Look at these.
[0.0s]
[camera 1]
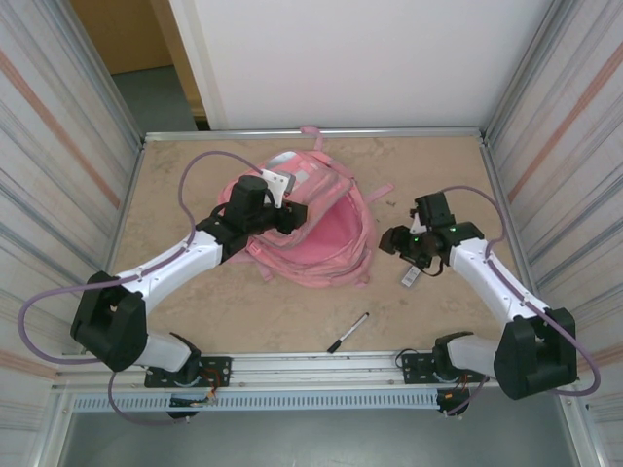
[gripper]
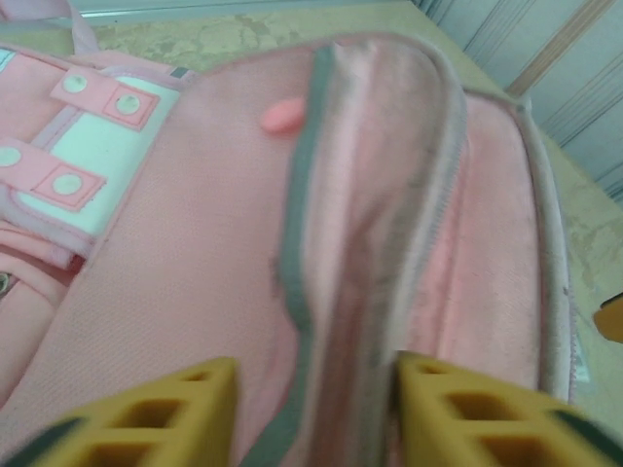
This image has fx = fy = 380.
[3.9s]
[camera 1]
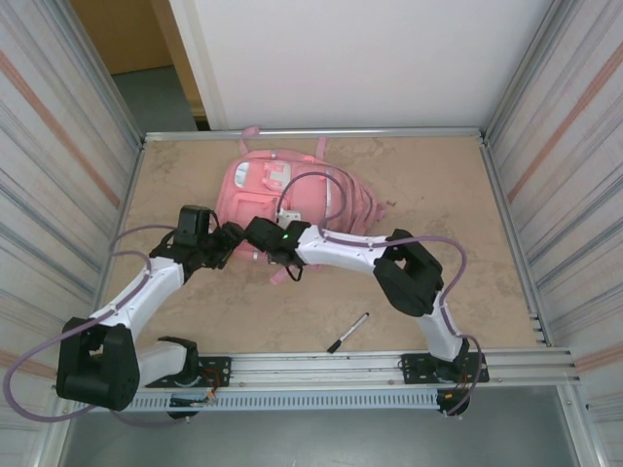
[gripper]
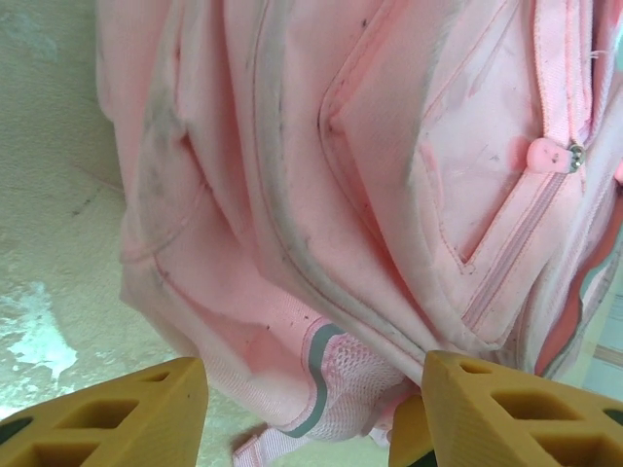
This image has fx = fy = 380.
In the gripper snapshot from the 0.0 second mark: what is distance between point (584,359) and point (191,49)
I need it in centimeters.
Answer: 51.5 centimeters
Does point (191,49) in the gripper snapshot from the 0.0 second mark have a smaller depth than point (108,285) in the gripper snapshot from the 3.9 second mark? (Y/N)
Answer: N
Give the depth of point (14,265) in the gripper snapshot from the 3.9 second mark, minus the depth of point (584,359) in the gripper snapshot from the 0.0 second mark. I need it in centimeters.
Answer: -23.7 centimeters
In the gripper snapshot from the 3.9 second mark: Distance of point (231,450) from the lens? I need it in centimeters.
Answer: 19.6 centimeters
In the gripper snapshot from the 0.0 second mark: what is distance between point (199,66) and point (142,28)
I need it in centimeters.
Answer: 7.6 centimeters
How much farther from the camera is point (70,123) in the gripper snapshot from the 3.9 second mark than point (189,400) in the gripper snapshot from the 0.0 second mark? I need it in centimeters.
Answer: 5.6 centimeters
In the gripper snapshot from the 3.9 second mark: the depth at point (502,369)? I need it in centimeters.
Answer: 7.9 centimeters
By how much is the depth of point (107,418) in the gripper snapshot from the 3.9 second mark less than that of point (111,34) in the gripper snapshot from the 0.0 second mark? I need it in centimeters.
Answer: 31.8 centimeters
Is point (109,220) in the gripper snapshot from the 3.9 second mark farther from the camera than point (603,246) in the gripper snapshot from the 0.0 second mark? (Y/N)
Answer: N
